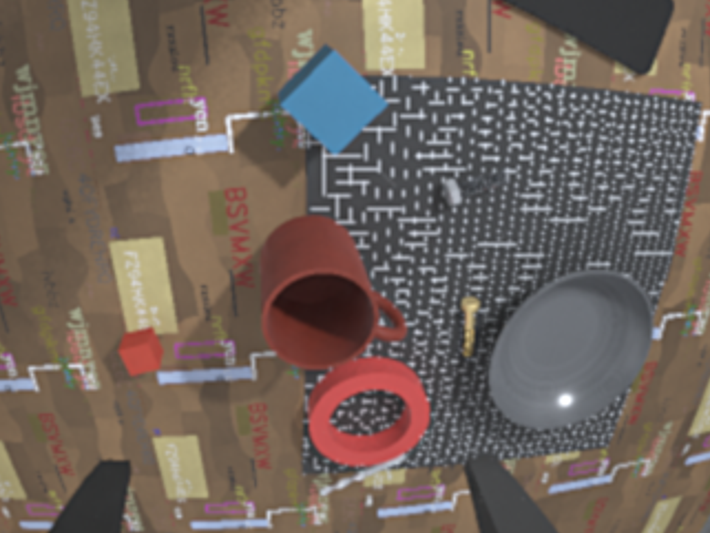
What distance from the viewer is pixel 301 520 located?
0.613 m

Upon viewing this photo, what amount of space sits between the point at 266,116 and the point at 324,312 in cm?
15.8

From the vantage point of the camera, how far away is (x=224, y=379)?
1.693ft

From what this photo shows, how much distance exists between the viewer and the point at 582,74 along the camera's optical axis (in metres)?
0.443

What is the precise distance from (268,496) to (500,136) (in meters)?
0.414

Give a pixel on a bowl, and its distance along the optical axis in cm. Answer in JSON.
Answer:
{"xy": [571, 348], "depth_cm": 55.4}

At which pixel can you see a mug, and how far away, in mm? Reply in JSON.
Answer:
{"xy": [321, 301], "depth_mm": 489}

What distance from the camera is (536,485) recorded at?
0.643m

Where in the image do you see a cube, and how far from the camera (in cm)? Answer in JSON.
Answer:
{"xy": [330, 100], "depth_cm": 37.6}

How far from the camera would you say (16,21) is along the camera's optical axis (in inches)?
14.08

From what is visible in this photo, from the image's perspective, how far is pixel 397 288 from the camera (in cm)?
50.0

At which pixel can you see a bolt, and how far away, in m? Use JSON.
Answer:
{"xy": [472, 186], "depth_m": 0.456}

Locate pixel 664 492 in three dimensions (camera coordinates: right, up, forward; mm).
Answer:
(422, -285, 699)

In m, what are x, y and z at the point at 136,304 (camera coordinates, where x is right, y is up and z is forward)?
(-0.178, -0.030, 0.471)

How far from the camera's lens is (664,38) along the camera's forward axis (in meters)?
0.438

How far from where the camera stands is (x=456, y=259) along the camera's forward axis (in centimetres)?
49.7
